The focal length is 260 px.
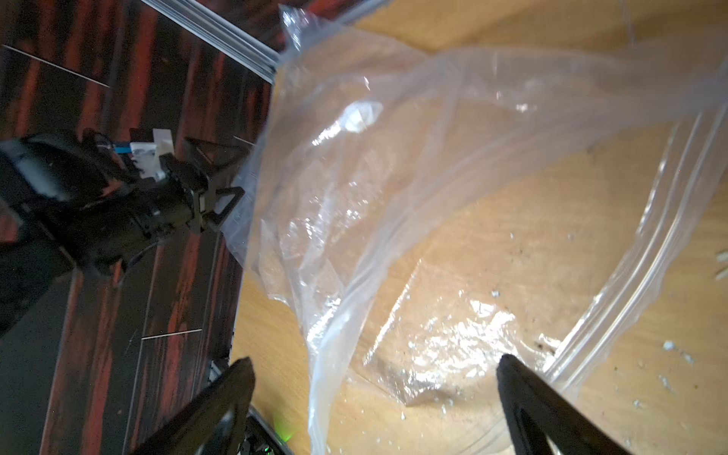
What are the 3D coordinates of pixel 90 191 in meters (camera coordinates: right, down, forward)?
(-0.282, -0.033, 0.261)

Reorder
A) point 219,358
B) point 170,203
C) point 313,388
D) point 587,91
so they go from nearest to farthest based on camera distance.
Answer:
point 587,91 < point 170,203 < point 313,388 < point 219,358

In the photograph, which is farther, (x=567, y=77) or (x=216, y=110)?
(x=216, y=110)

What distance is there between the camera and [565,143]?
237 mm

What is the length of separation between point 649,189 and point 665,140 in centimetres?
3.6

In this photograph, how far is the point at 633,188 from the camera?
0.204 meters

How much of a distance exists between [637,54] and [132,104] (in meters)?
0.760

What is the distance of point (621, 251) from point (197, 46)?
80.3cm

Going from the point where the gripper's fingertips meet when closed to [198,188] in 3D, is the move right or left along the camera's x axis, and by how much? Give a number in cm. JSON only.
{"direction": "left", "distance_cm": 20.8}

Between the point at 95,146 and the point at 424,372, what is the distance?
425 mm

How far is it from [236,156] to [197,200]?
74 millimetres

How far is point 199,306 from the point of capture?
0.626 meters

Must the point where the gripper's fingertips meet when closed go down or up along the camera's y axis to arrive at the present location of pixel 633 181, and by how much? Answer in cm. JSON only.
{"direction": "up", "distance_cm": 8.4}

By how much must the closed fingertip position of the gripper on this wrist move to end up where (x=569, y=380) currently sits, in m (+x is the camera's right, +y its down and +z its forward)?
(0.170, 0.070, 0.118)

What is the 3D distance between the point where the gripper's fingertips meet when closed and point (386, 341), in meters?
0.257

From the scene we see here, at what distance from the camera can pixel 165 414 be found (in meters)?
0.593

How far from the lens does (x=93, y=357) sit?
0.500 metres

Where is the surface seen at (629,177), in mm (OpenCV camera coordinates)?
(214, -37, 206)

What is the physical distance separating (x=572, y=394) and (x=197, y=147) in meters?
0.454

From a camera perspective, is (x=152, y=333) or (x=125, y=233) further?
(x=152, y=333)

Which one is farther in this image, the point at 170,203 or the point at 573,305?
the point at 170,203

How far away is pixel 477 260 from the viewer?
275mm

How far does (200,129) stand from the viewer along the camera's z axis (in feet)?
1.951

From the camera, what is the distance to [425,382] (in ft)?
0.965

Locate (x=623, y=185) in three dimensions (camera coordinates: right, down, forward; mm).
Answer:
(211, -31, 208)

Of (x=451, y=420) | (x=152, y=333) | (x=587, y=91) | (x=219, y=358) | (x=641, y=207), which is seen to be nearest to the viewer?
(x=641, y=207)

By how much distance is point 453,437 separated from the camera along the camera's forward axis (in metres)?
0.265
